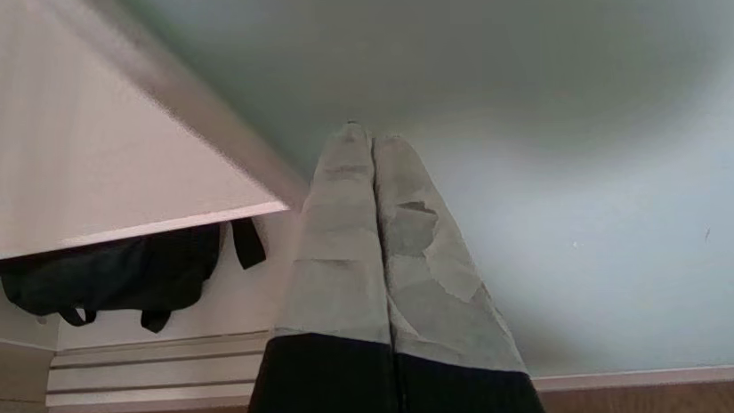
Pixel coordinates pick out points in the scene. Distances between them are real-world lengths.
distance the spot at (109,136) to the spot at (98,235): 0.095 metres
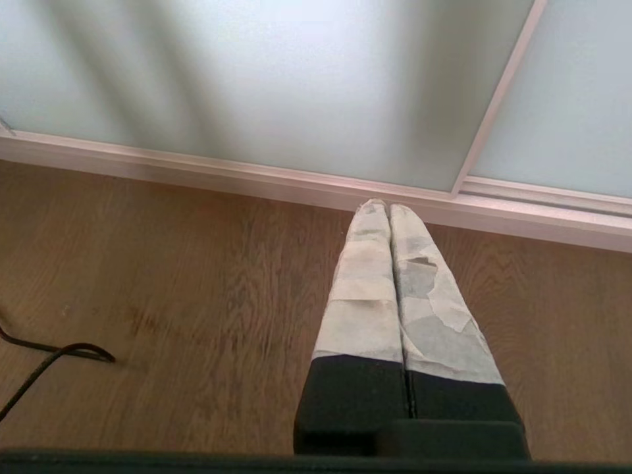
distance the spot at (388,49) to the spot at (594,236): 0.568 metres
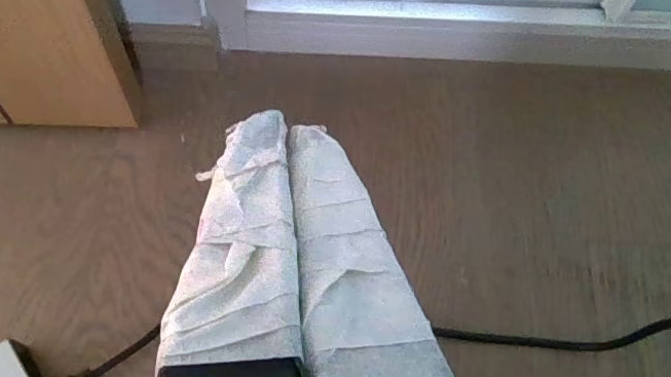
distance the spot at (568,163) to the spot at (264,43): 0.388 metres
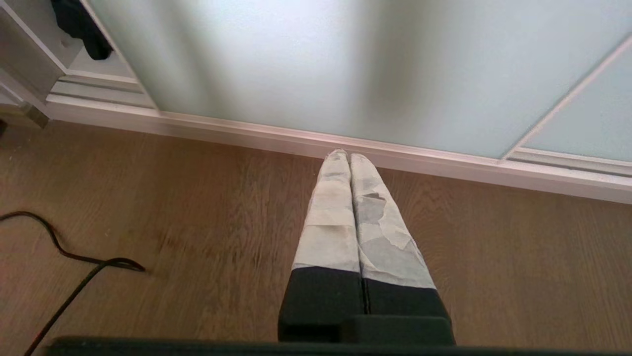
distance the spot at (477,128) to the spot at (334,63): 0.338 metres
